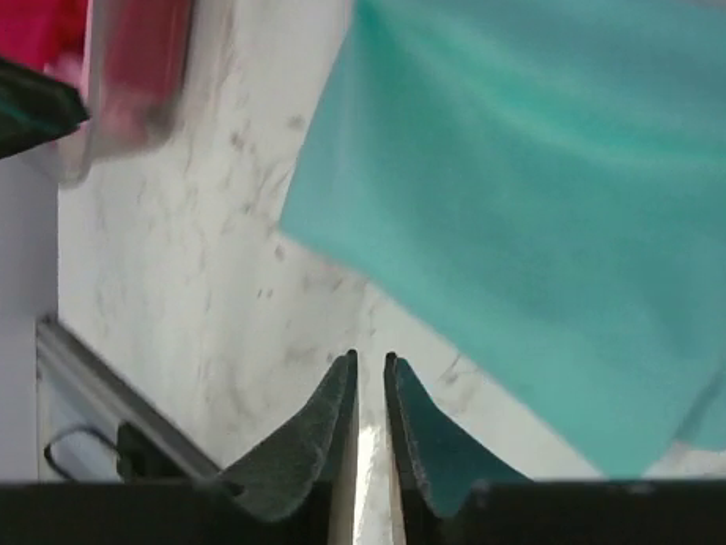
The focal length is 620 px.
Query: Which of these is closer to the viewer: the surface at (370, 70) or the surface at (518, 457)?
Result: surface at (518, 457)
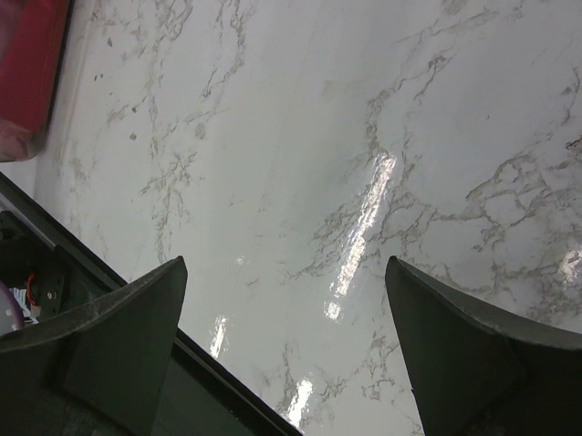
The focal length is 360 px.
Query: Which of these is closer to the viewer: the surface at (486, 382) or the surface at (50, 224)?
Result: surface at (486, 382)
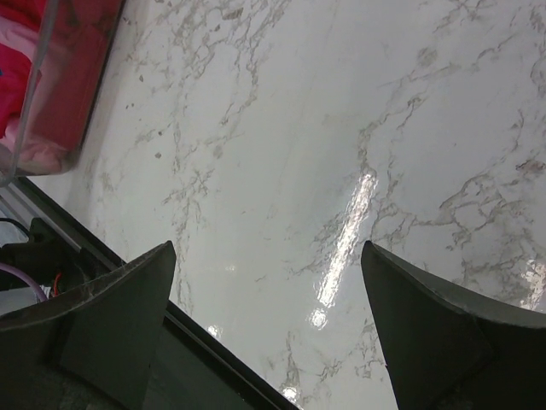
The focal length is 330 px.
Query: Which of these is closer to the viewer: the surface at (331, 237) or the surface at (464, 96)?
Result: surface at (464, 96)
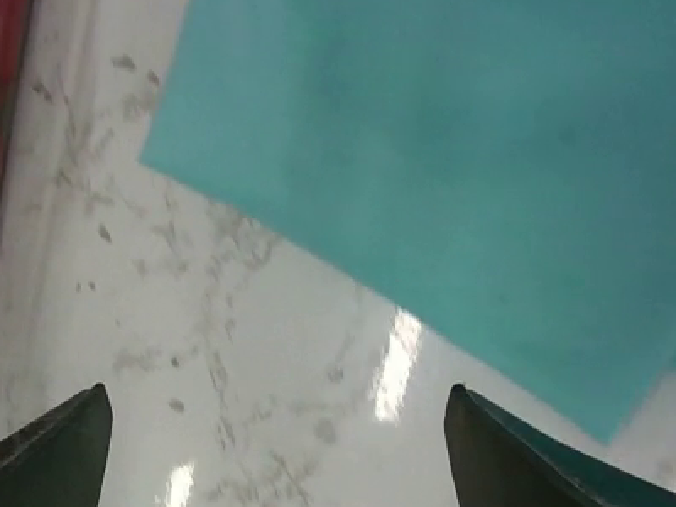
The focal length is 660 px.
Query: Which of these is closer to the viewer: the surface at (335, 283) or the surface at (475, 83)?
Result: surface at (475, 83)
